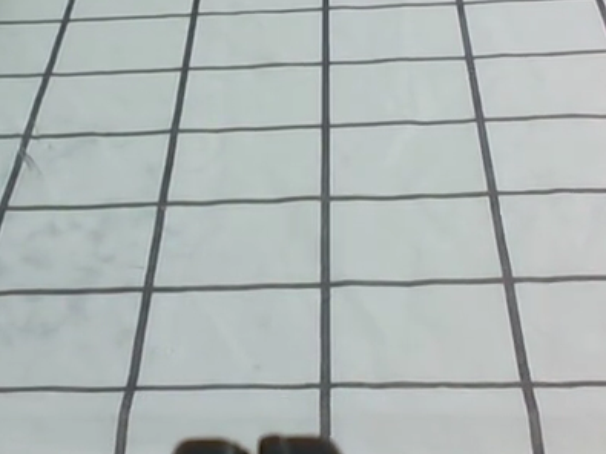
Prompt: How far from the camera would you say point (140,264) is? Tell me briefly.
Response: That's 0.375 m.

Prompt: How far from the camera would you say point (23,393) is? Tell me briefly.
Response: That's 0.336 m.

Prompt: How far from the camera would you say point (52,17) is? Tell me briefly.
Response: That's 0.496 m.

